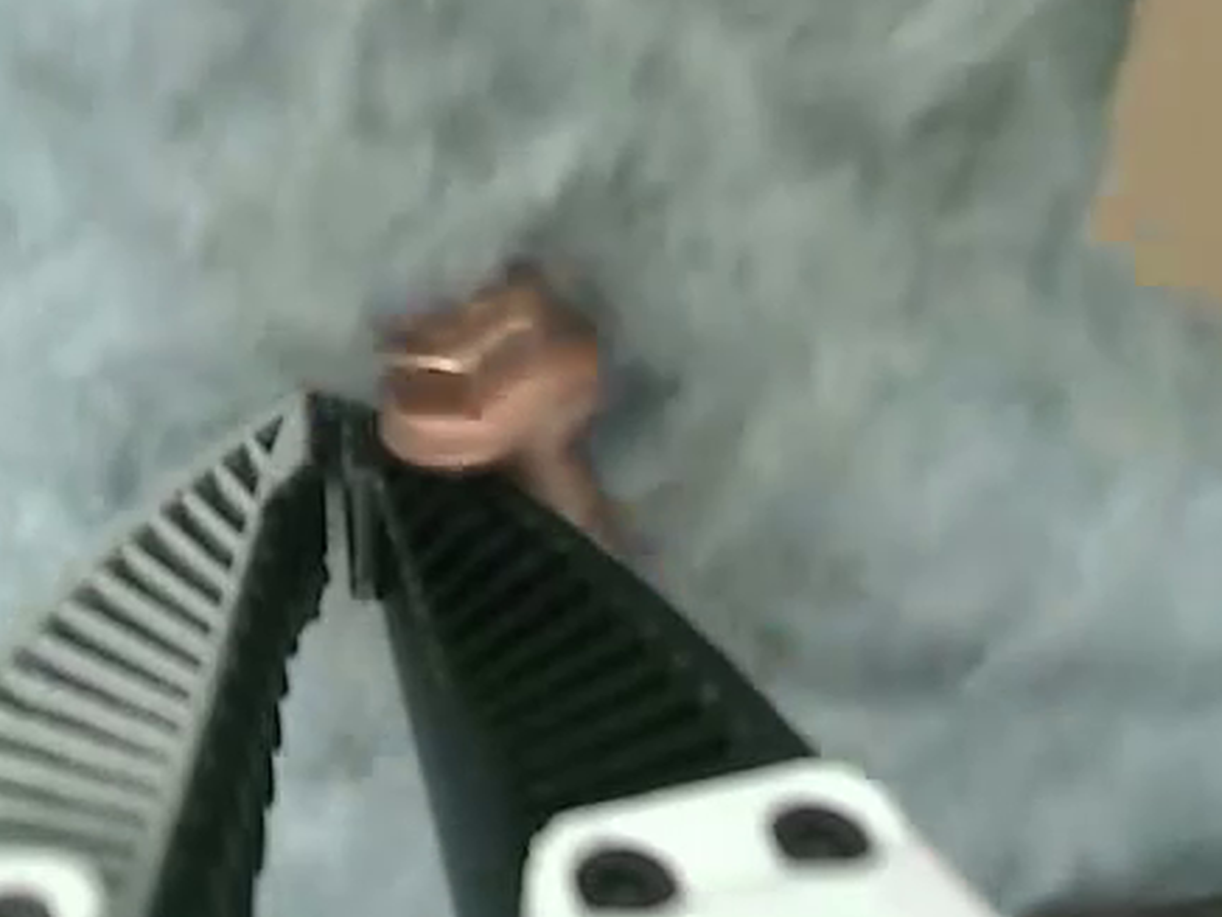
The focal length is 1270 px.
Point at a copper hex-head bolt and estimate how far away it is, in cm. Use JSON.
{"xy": [491, 382], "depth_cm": 10.8}
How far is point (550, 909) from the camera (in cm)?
6.9
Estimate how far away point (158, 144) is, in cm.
10.7
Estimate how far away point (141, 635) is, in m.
0.10
